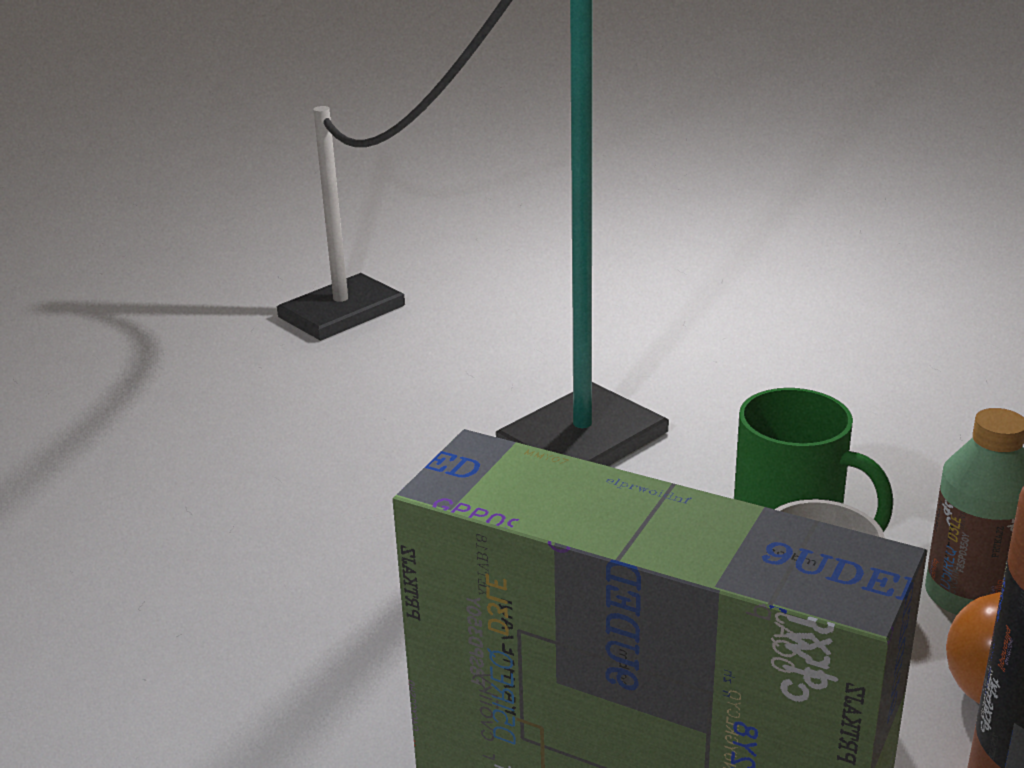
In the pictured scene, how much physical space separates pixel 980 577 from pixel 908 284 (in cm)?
48.7

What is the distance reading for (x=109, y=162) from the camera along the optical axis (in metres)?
1.620

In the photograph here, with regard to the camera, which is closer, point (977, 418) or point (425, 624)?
point (425, 624)

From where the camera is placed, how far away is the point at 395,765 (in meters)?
0.769

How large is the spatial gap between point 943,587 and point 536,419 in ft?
1.101

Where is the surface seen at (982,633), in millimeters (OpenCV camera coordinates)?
(265, 140, 767)

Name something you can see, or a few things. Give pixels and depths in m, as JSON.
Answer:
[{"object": "mug", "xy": [800, 464], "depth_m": 0.868}]

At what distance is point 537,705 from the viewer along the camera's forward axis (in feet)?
1.745

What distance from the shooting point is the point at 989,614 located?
0.773 meters

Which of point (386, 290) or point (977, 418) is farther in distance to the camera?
point (386, 290)

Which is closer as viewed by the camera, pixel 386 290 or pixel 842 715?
pixel 842 715

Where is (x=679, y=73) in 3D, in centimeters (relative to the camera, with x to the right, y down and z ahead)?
(22.8, -42.3, 185.5)

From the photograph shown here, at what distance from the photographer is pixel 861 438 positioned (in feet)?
3.443

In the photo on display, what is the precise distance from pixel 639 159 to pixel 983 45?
662 millimetres

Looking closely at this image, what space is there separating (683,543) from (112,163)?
4.235 ft

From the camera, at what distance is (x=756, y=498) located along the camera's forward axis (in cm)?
89.5

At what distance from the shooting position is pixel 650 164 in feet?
5.130

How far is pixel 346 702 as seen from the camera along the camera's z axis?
81.4 centimetres
